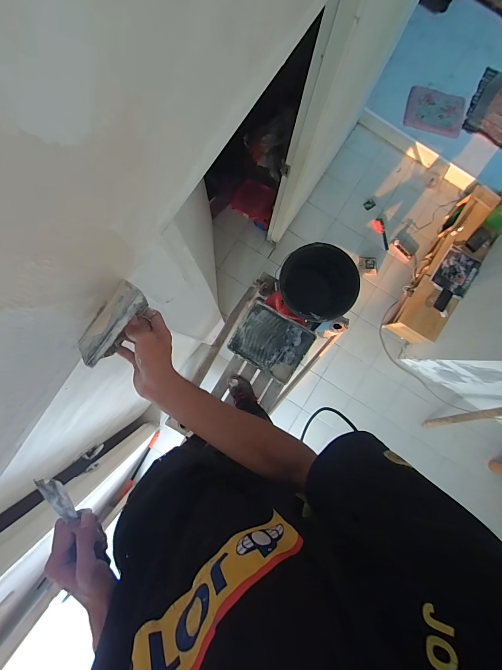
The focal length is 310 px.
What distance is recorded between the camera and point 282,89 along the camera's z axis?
1.95 meters

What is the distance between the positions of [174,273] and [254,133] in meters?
1.98

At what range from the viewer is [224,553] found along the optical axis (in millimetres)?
311

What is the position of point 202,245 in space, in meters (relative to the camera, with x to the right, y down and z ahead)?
(-0.343, -0.631, 2.179)

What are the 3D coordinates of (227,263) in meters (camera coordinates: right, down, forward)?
(-0.193, -0.567, 2.467)

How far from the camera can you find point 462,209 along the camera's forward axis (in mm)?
2325

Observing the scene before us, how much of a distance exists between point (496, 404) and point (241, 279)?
2.01m

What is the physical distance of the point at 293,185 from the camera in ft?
5.46

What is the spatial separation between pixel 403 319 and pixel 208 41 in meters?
2.32

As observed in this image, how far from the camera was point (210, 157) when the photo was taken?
0.52 m

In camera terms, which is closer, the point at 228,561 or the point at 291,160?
the point at 228,561

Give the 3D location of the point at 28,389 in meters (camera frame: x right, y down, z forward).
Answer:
(-0.308, 0.075, 0.421)

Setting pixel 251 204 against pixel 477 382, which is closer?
pixel 477 382

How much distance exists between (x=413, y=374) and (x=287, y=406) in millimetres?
1067

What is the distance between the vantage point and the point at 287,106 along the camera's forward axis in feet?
6.60

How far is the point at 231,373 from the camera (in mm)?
1472

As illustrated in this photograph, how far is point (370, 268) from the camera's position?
2585 mm

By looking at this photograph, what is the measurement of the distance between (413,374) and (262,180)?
1936 mm

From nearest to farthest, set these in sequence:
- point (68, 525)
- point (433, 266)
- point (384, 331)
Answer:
point (68, 525), point (433, 266), point (384, 331)

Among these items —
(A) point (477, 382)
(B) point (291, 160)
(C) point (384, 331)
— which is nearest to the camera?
(B) point (291, 160)

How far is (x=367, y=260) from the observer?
2.62m

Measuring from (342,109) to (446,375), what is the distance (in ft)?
6.15
